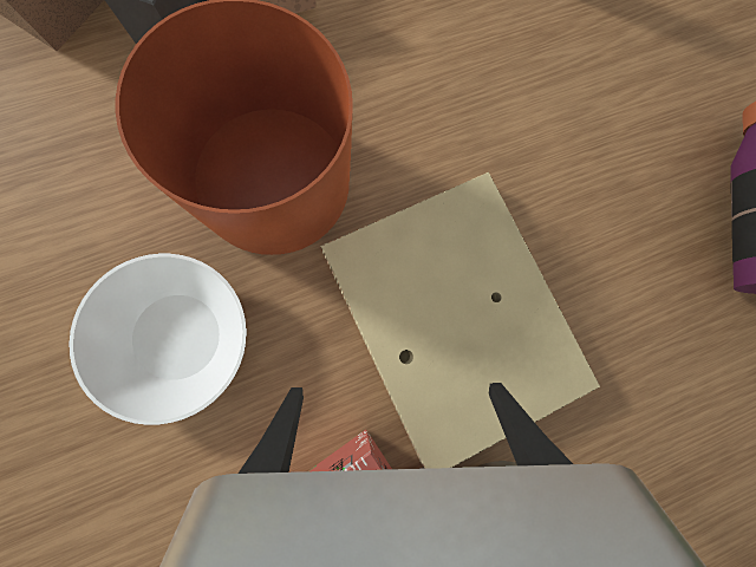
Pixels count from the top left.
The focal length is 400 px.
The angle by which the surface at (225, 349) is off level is 43 deg.
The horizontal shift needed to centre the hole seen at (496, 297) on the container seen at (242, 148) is 0.142 meters.
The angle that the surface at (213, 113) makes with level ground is 89 deg.
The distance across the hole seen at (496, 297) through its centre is 0.006 meters.
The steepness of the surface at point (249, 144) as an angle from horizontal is 0 deg.
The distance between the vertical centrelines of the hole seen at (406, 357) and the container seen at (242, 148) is 0.125 meters.
